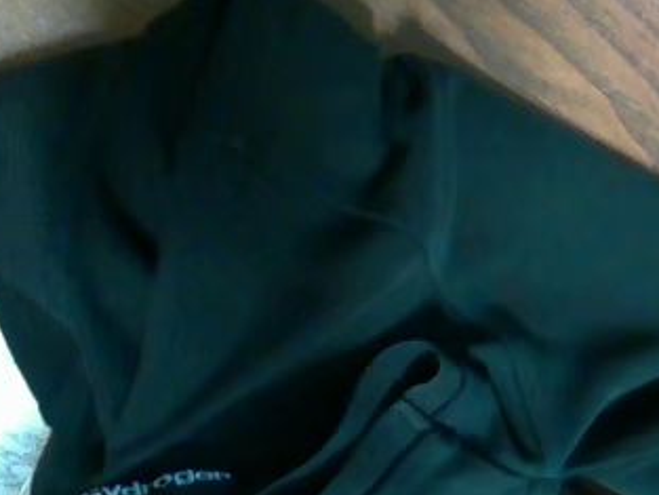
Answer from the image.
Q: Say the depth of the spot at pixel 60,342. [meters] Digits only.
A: 0.233
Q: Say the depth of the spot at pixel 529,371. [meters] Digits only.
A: 0.292
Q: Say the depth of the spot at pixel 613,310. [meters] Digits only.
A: 0.299
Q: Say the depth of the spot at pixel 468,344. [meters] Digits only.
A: 0.283
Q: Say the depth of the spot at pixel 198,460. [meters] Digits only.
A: 0.253
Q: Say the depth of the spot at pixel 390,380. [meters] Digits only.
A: 0.271
